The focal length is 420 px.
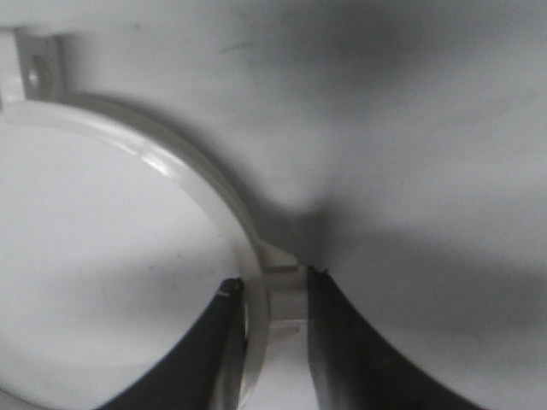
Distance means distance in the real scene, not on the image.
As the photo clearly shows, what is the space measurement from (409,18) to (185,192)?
0.262ft

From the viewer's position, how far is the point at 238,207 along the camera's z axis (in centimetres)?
12.3

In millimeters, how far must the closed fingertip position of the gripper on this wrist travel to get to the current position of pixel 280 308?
4

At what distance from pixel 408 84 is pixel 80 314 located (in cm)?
12.4

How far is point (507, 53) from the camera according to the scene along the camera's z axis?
11.7 centimetres

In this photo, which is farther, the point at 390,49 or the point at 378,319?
the point at 378,319

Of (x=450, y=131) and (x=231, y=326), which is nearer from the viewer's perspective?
(x=231, y=326)

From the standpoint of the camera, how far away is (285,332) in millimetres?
130

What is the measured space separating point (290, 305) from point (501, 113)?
81 millimetres

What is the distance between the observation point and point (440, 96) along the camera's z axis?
120mm

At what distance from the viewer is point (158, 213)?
129 millimetres

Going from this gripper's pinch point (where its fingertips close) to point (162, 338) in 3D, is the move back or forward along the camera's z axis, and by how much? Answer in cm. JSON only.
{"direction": "forward", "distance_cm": 2.4}

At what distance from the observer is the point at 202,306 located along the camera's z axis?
0.450ft

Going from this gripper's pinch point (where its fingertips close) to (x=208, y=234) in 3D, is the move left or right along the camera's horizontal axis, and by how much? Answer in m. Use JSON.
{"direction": "left", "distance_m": 0.022}

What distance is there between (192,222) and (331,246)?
0.143ft

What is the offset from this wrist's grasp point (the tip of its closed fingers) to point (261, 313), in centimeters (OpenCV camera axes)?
(-0.6, 0.2, 0.3)

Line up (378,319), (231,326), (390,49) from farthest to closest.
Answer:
(378,319), (390,49), (231,326)

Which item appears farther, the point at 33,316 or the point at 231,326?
the point at 33,316

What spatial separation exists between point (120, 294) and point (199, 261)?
2.8cm

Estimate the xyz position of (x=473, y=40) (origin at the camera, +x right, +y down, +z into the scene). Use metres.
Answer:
(0.055, -0.042, 0.116)

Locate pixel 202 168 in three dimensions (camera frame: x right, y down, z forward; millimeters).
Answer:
(-19, -7, 118)

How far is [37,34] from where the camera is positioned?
4.60 inches

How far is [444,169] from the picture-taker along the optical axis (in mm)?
125

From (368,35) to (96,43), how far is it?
7.5 cm

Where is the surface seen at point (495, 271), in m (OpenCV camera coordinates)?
(0.070, 0.024, 0.133)

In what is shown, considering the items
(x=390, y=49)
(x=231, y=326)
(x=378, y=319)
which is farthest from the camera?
(x=378, y=319)

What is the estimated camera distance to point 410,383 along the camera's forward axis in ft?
0.218
